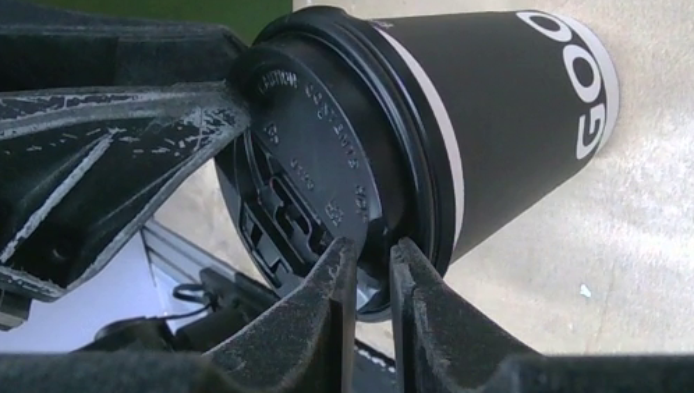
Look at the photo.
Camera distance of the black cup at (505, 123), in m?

Approx. 0.161 m.

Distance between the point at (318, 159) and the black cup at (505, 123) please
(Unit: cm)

Approx. 5.2 cm.

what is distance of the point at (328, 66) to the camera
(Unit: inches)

Approx. 5.7 in.

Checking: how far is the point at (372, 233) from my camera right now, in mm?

Approx. 146 mm.

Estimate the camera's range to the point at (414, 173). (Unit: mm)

Approx. 142 mm.

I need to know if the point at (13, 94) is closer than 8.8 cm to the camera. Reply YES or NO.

NO.

